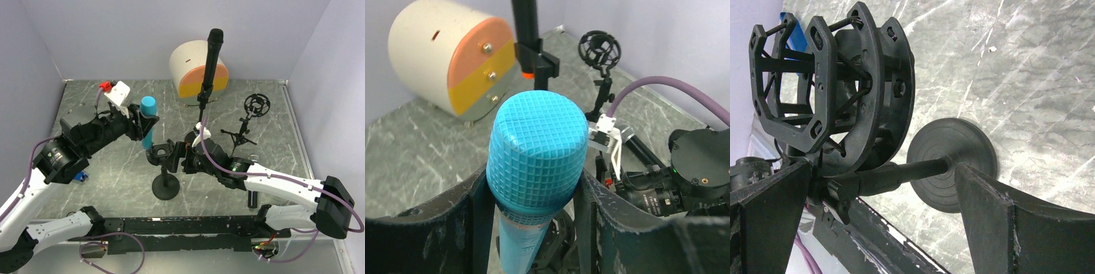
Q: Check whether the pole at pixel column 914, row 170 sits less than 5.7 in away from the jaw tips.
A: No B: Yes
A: B
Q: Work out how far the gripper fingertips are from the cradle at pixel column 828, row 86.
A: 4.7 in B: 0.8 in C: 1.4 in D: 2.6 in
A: D
